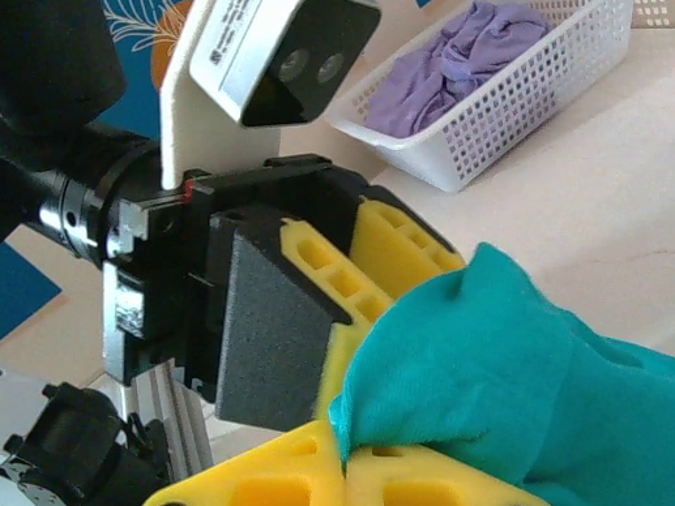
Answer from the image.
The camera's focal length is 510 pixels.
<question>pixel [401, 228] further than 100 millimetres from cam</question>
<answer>yep</answer>
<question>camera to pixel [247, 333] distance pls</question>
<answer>It's roughly 13 centimetres from the lens.</answer>
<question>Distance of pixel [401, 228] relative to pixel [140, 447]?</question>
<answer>Roughly 47 centimetres in a straight line.</answer>
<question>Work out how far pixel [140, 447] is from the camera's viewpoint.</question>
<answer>Close to 53 centimetres.</answer>
